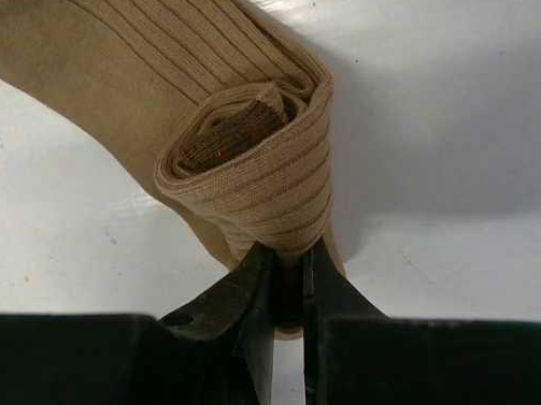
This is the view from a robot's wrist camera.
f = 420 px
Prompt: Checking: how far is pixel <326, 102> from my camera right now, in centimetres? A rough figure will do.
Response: 13 centimetres

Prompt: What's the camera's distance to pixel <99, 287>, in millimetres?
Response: 209 millimetres

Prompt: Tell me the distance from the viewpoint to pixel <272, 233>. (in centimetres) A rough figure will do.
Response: 13 centimetres

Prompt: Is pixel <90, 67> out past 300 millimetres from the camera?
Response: No

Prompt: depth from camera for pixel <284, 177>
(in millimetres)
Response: 125 millimetres

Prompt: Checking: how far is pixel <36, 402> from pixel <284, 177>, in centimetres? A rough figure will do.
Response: 10 centimetres

